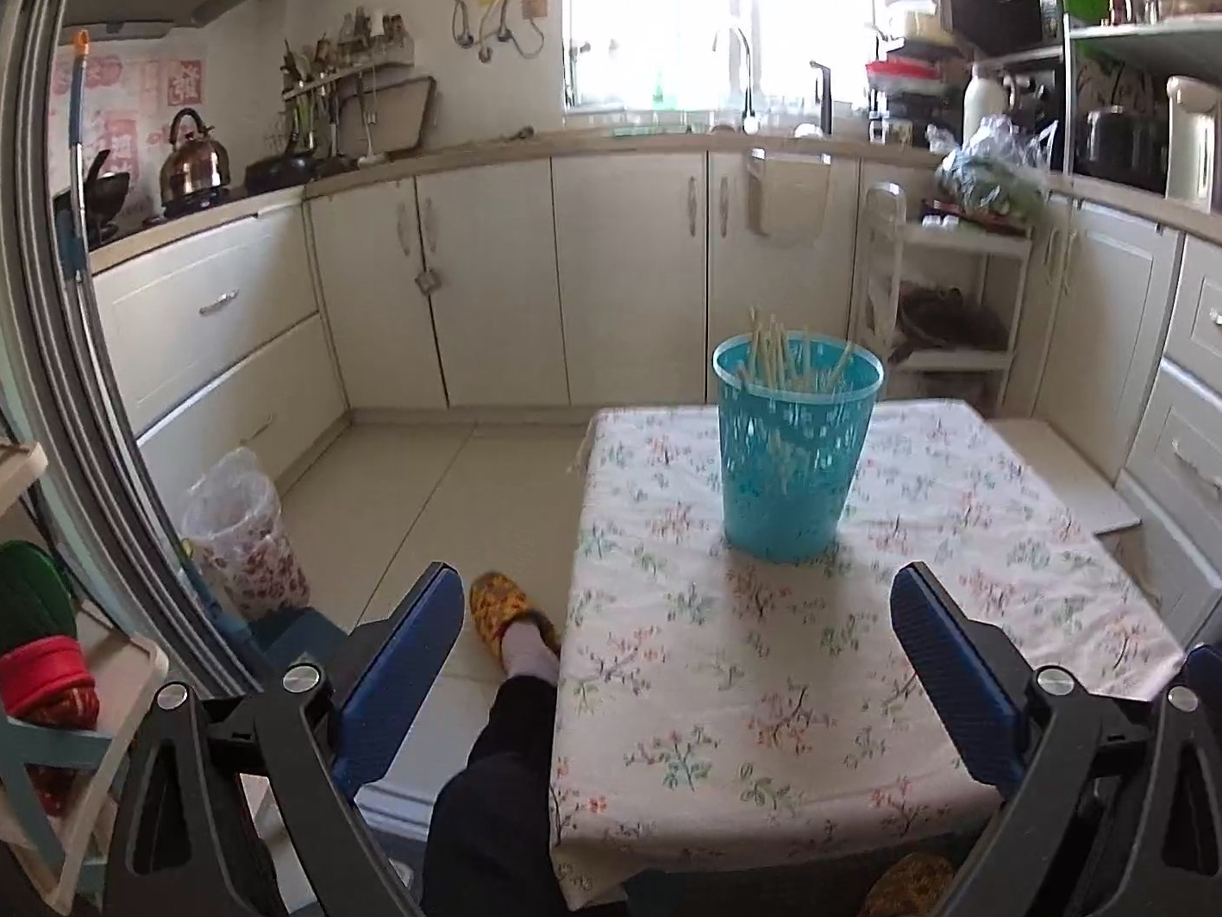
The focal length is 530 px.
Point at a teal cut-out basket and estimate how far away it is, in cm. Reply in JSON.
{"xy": [790, 451], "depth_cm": 36.9}
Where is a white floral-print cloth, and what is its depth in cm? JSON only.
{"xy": [747, 712], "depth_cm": 29.9}
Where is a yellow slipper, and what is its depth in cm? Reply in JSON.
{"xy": [498, 599], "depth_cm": 85.6}
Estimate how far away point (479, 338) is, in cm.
134.7
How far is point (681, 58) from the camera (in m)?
1.47
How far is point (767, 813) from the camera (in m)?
0.23
